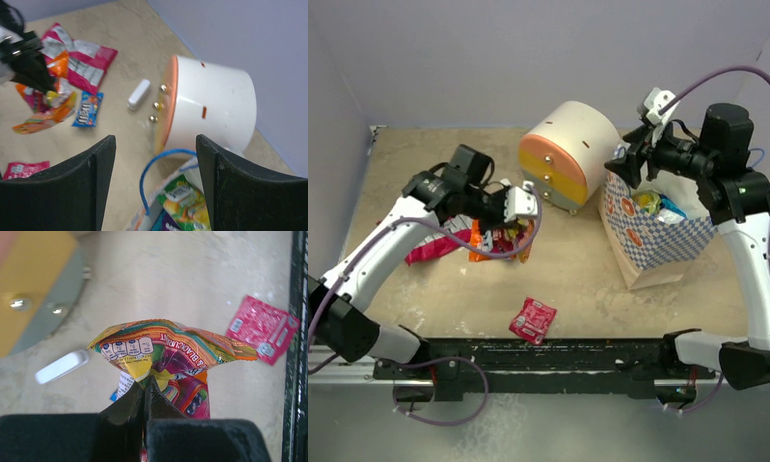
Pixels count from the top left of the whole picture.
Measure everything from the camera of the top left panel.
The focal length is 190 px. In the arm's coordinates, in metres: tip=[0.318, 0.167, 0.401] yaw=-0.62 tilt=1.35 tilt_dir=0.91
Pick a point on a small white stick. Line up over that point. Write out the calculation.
Small white stick: pixel (138, 93)
Spot straight below the gripper: (132, 188)
Gap right in the picture: about 0.001 m
Gap up in the picture: about 0.266 m
Picture right, in the arm's axes = (cos(yaw), sin(yaw)) = (cos(-0.62), sin(-0.62)) = (0.814, -0.581)
Picture up, in the arm's axes = (-sin(yaw), cos(yaw)) = (0.581, 0.814)
Move = gap right * picture right + gap up * picture up = 0.001 * (0.814, -0.581) + 0.266 * (0.581, 0.814) = (0.155, 0.216) m
Target = tip + move = (0.318, 0.167) + (0.155, 0.216) = (0.473, 0.383) m
Distance to move = sqrt(0.155^2 + 0.216^2) = 0.266 m
Lined up before moving (within 0.02 m)? 0.266 >= 0.02, so no
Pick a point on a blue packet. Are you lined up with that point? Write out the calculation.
Blue packet: pixel (88, 109)
Spot straight below the gripper: (132, 188)
Gap right in the picture: about -0.140 m
Gap up in the picture: about 0.211 m
Picture right, in the arm's axes = (cos(yaw), sin(yaw)) = (cos(-0.62), sin(-0.62)) = (0.814, -0.581)
Picture up, in the arm's axes = (-sin(yaw), cos(yaw)) = (0.581, 0.814)
Move = gap right * picture right + gap up * picture up = -0.140 * (0.814, -0.581) + 0.211 * (0.581, 0.814) = (0.009, 0.253) m
Target = tip + move = (0.318, 0.167) + (0.009, 0.253) = (0.327, 0.420) m
Distance to move = sqrt(0.009^2 + 0.253^2) = 0.253 m
Lined up (within 0.02 m)? 0.253 >= 0.02, so no
